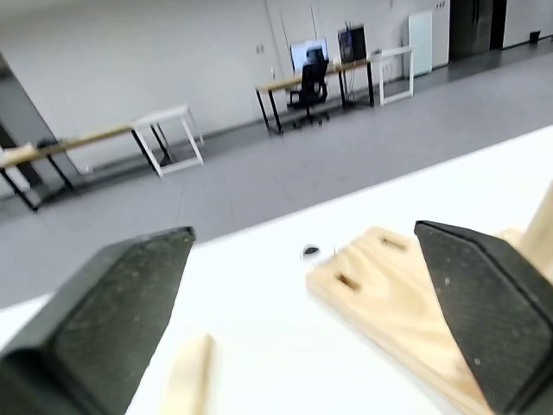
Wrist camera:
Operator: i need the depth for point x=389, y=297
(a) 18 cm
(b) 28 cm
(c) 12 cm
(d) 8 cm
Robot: b
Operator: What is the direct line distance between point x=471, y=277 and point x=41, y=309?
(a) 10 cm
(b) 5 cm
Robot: a
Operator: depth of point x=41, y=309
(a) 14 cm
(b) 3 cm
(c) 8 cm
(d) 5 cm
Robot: d
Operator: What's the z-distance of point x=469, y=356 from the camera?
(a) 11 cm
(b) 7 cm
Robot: b
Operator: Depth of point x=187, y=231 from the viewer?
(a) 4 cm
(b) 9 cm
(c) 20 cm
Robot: b
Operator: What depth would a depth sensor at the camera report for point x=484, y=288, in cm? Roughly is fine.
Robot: 6 cm
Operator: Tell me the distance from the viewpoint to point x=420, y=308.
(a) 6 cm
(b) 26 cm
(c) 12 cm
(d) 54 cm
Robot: b
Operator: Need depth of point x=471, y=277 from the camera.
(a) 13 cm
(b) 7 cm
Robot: b
